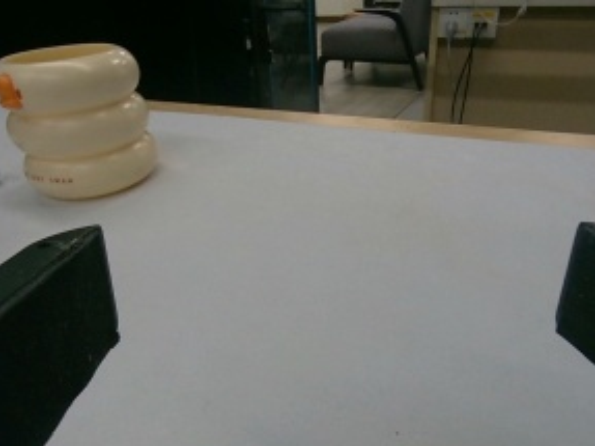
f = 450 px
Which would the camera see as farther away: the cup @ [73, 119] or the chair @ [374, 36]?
The chair is the more distant one.
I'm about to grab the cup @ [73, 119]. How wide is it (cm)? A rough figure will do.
Approximately 10 centimeters.
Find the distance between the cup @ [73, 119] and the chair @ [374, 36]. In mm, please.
~3242 millimeters
